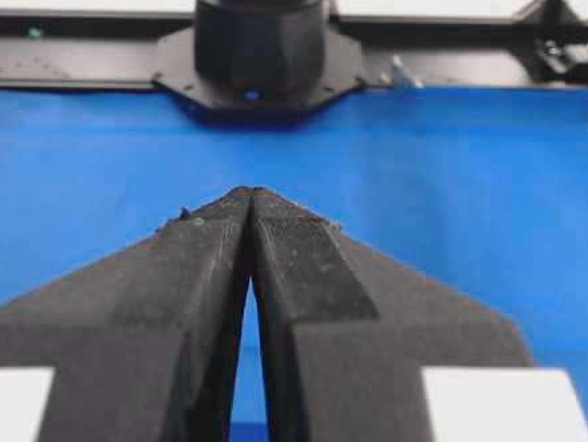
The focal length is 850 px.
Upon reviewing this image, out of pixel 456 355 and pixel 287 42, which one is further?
pixel 287 42

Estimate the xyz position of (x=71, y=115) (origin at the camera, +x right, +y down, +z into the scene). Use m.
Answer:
(-0.198, -0.093, 0.746)

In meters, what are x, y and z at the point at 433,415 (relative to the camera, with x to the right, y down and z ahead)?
(0.012, 0.017, 0.076)

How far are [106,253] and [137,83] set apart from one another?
0.23 meters

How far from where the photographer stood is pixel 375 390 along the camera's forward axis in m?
0.08

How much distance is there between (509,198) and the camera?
67.8 cm

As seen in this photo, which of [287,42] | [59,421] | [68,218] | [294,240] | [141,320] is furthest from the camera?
[287,42]

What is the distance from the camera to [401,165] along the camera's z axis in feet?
2.33

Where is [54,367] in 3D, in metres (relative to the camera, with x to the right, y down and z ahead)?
(-0.023, 0.014, 0.080)

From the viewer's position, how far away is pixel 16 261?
58.5 cm

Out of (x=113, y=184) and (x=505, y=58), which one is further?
(x=505, y=58)

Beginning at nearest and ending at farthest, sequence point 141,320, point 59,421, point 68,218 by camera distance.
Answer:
point 59,421 < point 141,320 < point 68,218

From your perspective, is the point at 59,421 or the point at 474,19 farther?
the point at 474,19

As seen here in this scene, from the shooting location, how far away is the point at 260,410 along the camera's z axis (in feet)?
1.60

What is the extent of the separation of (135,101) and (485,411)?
717 millimetres

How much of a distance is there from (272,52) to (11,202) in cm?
25.7

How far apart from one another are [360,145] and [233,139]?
10.9 cm

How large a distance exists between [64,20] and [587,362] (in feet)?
2.09

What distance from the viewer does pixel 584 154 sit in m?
0.74

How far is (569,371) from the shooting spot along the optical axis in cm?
52.9

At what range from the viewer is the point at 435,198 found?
673mm

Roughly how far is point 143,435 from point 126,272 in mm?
39

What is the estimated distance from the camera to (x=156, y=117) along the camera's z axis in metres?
0.75
